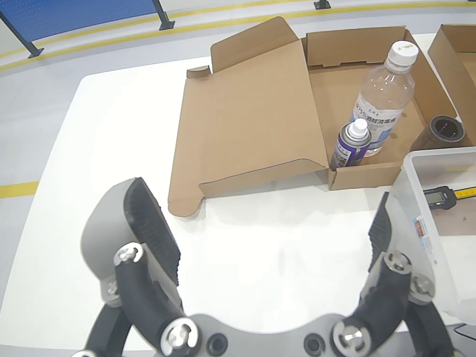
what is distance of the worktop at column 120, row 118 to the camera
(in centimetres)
~50.3 centimetres.
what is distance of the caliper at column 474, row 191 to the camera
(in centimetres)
~35.0 centimetres.
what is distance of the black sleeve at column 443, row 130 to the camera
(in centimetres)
~34.6 centimetres.
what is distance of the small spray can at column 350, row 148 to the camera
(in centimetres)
~31.7 centimetres.
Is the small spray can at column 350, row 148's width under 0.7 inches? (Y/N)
N.
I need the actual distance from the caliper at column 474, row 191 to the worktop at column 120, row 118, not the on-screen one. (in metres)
~0.686 metres.
